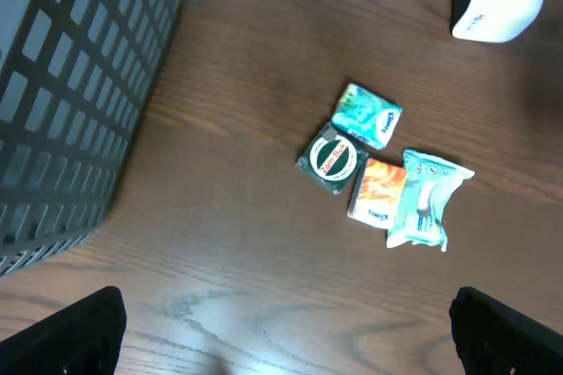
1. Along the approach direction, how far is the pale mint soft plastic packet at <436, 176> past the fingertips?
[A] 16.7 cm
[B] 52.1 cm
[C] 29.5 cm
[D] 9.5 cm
C
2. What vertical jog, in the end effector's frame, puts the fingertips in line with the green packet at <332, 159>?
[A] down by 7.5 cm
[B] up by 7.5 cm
A
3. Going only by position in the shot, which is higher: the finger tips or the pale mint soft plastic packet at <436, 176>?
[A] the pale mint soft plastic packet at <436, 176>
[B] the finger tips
A
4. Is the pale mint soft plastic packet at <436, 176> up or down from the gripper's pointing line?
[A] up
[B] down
B
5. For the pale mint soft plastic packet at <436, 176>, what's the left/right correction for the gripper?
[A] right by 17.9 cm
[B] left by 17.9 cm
A
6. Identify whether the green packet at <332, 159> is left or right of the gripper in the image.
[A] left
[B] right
B
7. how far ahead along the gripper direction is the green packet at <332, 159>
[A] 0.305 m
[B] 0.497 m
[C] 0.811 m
A
